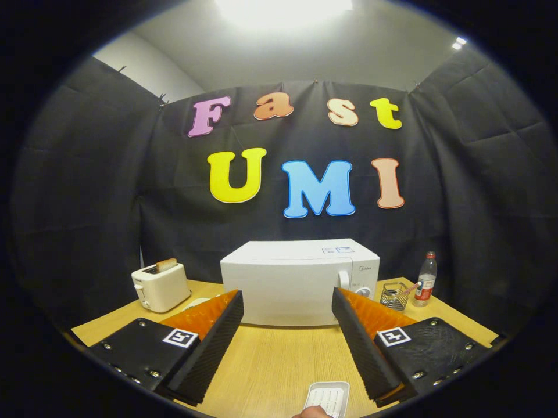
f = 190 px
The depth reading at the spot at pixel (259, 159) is ninety centimetres.
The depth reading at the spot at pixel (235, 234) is eighty-eight centimetres.
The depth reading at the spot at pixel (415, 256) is seventy-five centimetres.
